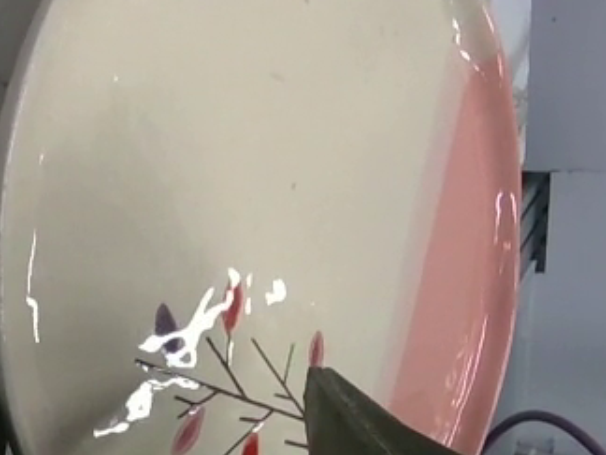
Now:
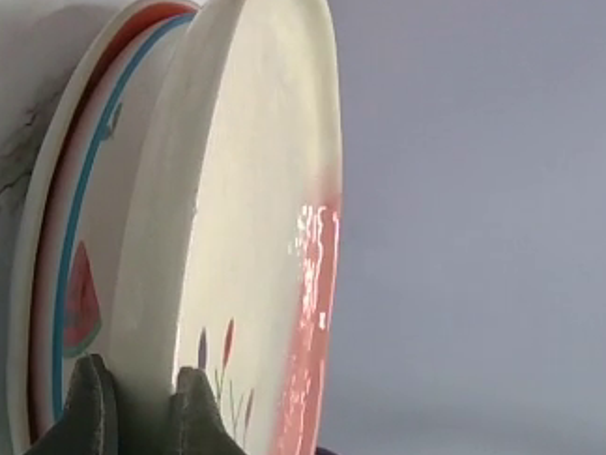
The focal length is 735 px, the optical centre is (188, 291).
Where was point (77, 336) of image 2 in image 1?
moved
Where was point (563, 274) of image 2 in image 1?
out of view
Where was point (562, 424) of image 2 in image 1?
out of view
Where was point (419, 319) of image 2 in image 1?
out of view
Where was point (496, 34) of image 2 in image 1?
out of view
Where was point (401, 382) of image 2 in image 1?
out of view
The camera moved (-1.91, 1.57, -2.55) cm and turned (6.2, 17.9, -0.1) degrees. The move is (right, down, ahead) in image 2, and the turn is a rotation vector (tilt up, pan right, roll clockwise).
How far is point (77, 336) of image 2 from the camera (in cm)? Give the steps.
Match in image 1: it moved, so can't triangulate
Estimated depth ≈ 19.5 cm
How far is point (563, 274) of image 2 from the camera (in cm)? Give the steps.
Match in image 1: out of view, so can't triangulate
Estimated depth ≈ 61.5 cm
